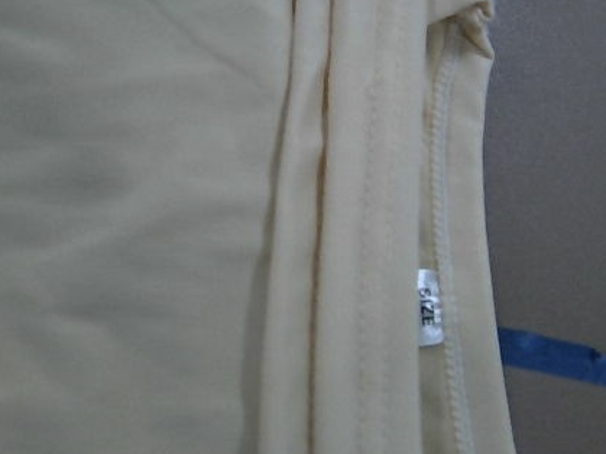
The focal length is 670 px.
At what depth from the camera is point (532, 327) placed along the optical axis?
0.186 meters

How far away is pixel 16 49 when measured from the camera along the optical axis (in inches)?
6.45

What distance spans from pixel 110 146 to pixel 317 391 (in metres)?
0.077

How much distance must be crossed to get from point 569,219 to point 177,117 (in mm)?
116

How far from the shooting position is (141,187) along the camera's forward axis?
163mm

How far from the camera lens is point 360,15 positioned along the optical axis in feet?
0.592

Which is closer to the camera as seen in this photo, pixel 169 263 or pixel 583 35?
pixel 169 263

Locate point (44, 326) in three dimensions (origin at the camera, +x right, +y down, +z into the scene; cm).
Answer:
(-5.8, 2.2, 15.4)

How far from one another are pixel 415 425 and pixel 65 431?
80 millimetres

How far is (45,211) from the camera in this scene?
0.524 feet

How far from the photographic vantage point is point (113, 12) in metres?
0.172

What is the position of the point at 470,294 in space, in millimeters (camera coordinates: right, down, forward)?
(44, 18, 176)

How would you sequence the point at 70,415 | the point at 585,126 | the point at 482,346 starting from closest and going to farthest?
the point at 70,415, the point at 482,346, the point at 585,126

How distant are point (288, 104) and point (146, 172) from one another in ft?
0.132

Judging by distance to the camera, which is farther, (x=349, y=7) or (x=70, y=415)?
(x=349, y=7)

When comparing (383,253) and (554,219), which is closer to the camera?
(383,253)

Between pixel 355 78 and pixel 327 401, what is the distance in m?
0.082

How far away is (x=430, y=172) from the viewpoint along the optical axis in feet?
0.585

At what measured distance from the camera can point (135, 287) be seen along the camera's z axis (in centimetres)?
15.9

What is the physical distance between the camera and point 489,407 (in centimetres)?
17.1

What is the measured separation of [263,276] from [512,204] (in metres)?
0.078

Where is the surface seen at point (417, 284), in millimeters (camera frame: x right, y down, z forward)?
(29, 14, 167)

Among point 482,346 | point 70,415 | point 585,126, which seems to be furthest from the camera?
point 585,126
